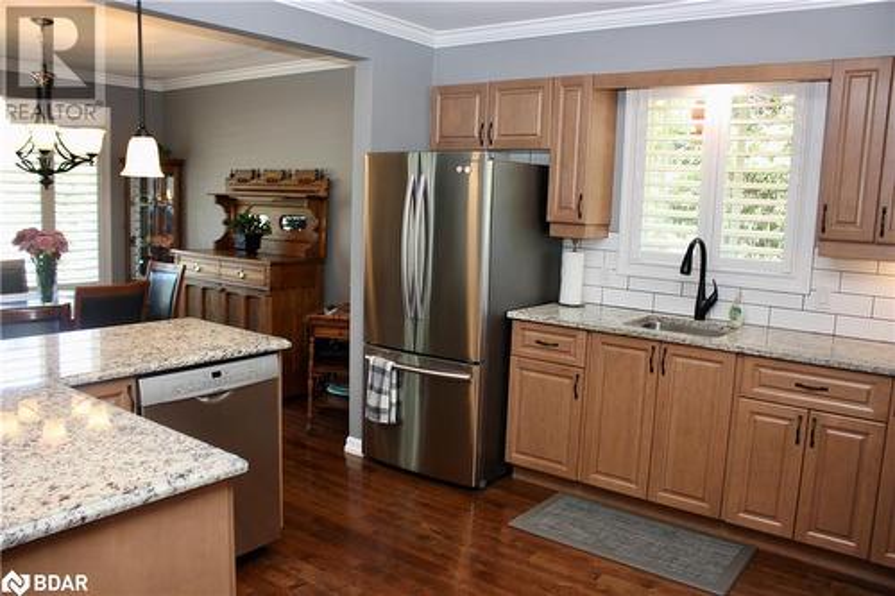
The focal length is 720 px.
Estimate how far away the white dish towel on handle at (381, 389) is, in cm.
399.4
